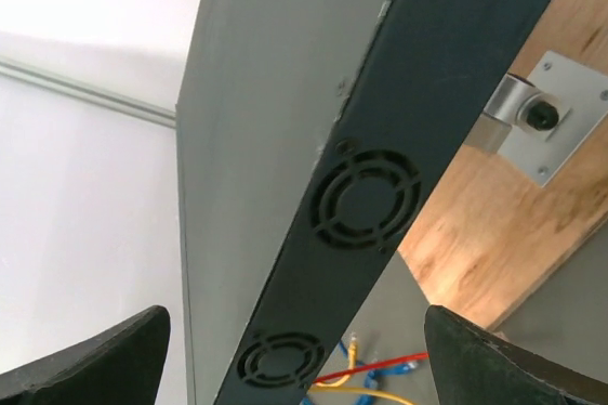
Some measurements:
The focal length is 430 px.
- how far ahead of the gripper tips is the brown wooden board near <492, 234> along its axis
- Roughly 209mm.
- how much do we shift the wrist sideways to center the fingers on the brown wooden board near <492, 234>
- Something like 191mm to the right.
